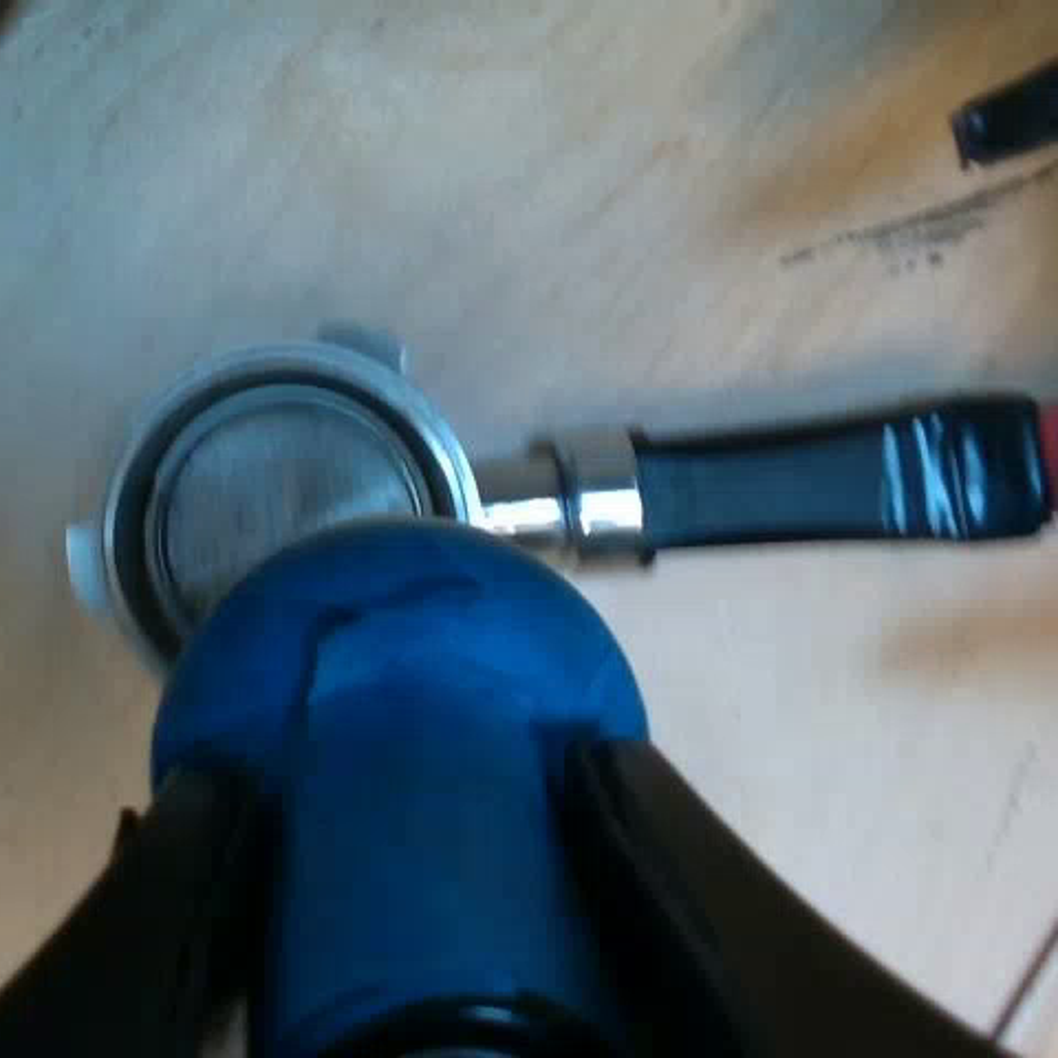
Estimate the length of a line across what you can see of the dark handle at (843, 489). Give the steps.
True size: about 2.1 cm
Opposite edges: (837, 421), (848, 539)
Apparent size = sqrt((848 - 837)^2 + (539 - 421)^2) = 119 px
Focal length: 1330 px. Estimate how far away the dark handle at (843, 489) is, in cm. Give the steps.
Depth = focal length * true size / apparent size = 1330 * 2.1 / 119 = 23.5 cm
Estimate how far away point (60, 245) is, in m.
0.243
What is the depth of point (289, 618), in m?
0.119
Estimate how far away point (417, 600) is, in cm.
11.9
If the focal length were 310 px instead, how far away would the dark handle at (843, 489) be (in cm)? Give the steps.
Depth = focal length * true size / apparent size = 310 * 2.1 / 119 = 5.5 cm
